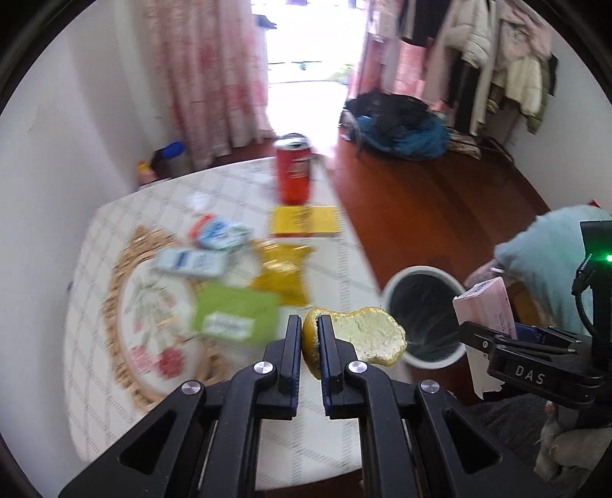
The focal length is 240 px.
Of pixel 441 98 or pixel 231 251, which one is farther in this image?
pixel 441 98

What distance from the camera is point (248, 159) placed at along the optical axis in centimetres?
115.7

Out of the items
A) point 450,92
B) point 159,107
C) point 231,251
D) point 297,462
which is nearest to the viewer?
point 297,462

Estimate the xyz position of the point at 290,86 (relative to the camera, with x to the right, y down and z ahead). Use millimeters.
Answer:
(-178, -1729, 1888)

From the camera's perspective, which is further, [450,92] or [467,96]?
[450,92]

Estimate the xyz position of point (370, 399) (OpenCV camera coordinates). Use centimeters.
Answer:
(1.9, 4.2, 6.0)

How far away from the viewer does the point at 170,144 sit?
0.963m

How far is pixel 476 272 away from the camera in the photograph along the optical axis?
1.795 feet

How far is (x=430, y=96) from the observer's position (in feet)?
2.888

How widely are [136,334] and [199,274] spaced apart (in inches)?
5.54

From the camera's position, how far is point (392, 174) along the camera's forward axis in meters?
1.117

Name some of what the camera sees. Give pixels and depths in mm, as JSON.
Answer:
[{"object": "white trash bin", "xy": [422, 312], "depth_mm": 601}, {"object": "table", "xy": [337, 268], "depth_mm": 327}, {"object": "yellow citrus peel", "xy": [359, 338], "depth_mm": 120}, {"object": "wood floor", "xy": [420, 199], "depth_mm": 1024}, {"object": "yellow box", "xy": [303, 221], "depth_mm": 354}, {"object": "green box", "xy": [235, 312], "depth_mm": 230}]

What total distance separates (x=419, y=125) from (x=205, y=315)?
1309 millimetres

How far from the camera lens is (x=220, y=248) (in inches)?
11.81

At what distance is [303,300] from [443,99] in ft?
5.883

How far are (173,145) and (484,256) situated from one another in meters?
1.609

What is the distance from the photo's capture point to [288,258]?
0.293 m

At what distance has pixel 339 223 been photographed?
36.8 centimetres
